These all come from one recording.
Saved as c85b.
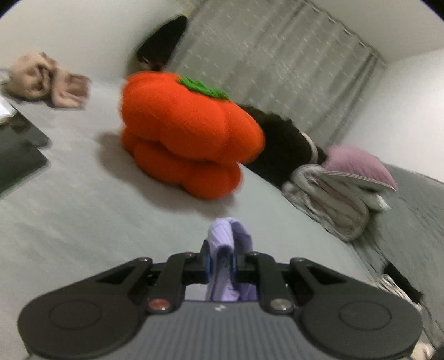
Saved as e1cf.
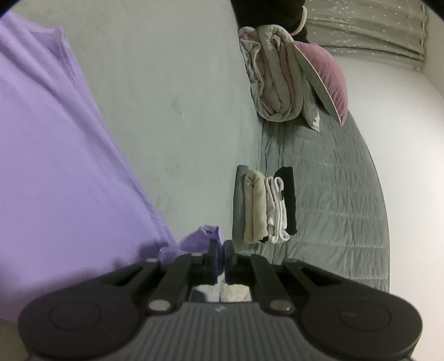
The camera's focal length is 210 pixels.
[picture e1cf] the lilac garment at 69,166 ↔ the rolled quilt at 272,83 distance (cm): 95.8
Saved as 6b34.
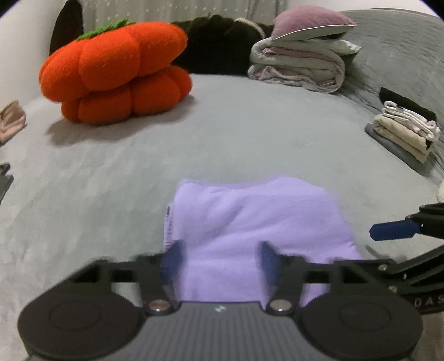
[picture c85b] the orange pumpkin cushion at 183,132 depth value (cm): 35.3
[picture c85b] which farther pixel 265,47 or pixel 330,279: pixel 265,47
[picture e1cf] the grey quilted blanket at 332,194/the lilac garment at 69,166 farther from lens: grey quilted blanket
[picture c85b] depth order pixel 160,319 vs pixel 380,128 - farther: pixel 380,128
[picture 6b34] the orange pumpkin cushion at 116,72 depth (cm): 29.8
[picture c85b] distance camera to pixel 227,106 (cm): 43.4
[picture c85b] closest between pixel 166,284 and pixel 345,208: pixel 166,284
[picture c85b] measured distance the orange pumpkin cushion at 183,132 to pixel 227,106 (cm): 14.4
